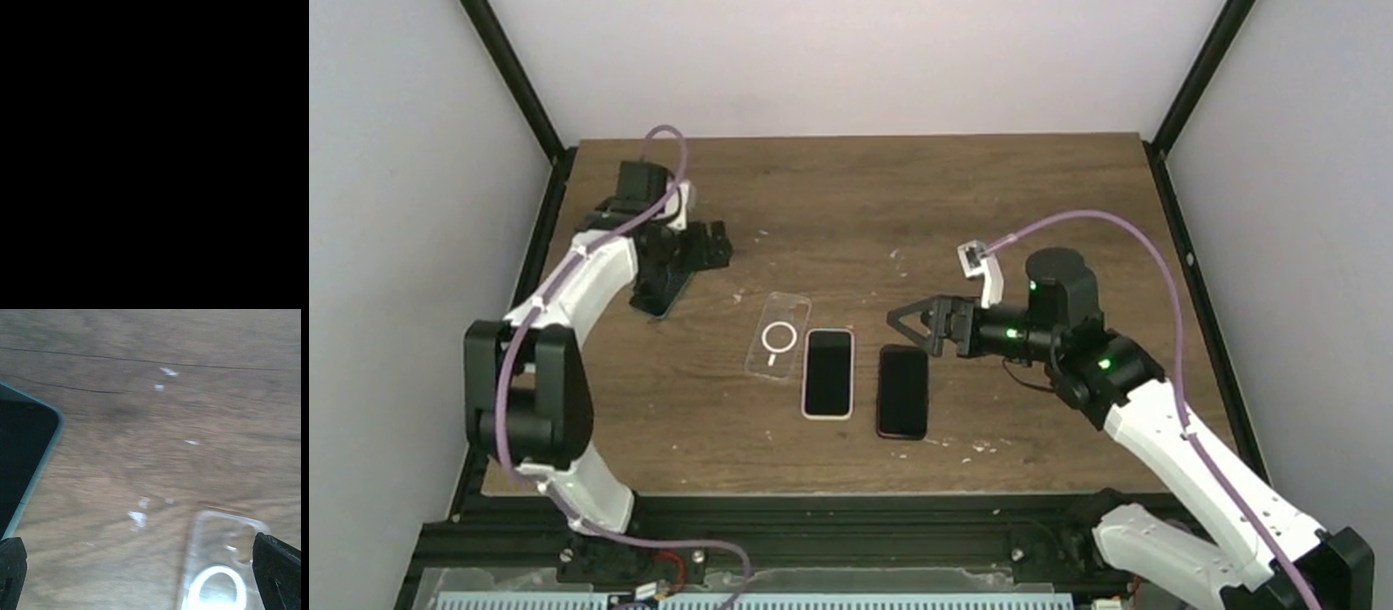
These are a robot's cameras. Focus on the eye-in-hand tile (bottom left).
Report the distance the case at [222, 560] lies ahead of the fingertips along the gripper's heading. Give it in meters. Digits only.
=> 0.099
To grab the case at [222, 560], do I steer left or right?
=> right
